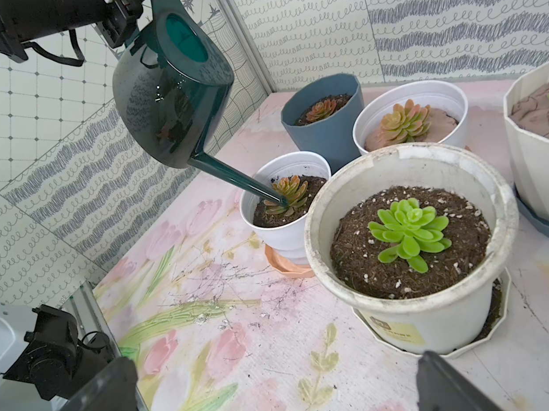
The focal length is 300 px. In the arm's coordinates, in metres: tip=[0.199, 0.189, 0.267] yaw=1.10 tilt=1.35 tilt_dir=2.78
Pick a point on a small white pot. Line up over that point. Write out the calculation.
Small white pot: pixel (283, 239)
Going straight down, the gripper lands: below the picture
Error right in the picture ≈ -0.063 m
Error up in the picture ≈ 0.207 m
Picture right, in the arm's axes = (cos(yaw), sin(yaw)) = (cos(1.10), sin(1.10)) = (0.454, 0.891)
Picture up, in the arm's axes = (-sin(yaw), cos(yaw)) = (-0.891, 0.454)
Move = error right × picture right + error up × picture up = -0.063 × (0.454, 0.891) + 0.207 × (-0.891, 0.454) = (-0.213, 0.038) m
Target = tip + move = (0.199, 0.189) + (-0.213, 0.038) = (-0.014, 0.227) m
Length of the move = √((-0.213)² + 0.038²) = 0.216 m
Already lined up (within 0.02 m)? 0.216 ≥ 0.02, so no
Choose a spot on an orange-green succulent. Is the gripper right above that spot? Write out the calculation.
Orange-green succulent: pixel (290, 191)
Going straight down, the gripper lands: below the picture
Error right in the picture ≈ -0.045 m
Error up in the picture ≈ 0.265 m
Picture right, in the arm's axes = (cos(yaw), sin(yaw)) = (cos(1.10), sin(1.10)) = (0.454, 0.891)
Picture up, in the arm's axes = (-sin(yaw), cos(yaw)) = (-0.891, 0.454)
Move = error right × picture right + error up × picture up = -0.045 × (0.454, 0.891) + 0.265 × (-0.891, 0.454) = (-0.257, 0.080) m
Target = tip + move = (0.199, 0.189) + (-0.257, 0.080) = (-0.058, 0.269) m
Length of the move = √((-0.257)² + 0.080²) = 0.269 m
Lined up (within 0.02 m)? 0.269 ≥ 0.02, so no
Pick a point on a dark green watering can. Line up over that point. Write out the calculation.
Dark green watering can: pixel (174, 92)
Going straight down, the gripper lands: below the picture
Error right in the picture ≈ -0.117 m
Error up in the picture ≈ 0.290 m
Picture right, in the arm's axes = (cos(yaw), sin(yaw)) = (cos(1.10), sin(1.10)) = (0.454, 0.891)
Picture up, in the arm's axes = (-sin(yaw), cos(yaw)) = (-0.891, 0.454)
Move = error right × picture right + error up × picture up = -0.117 × (0.454, 0.891) + 0.290 × (-0.891, 0.454) = (-0.312, 0.027) m
Target = tip + move = (0.199, 0.189) + (-0.312, 0.027) = (-0.113, 0.216) m
Length of the move = √((-0.312)² + 0.027²) = 0.313 m
Already lined up (within 0.02 m)? 0.313 ≥ 0.02, so no
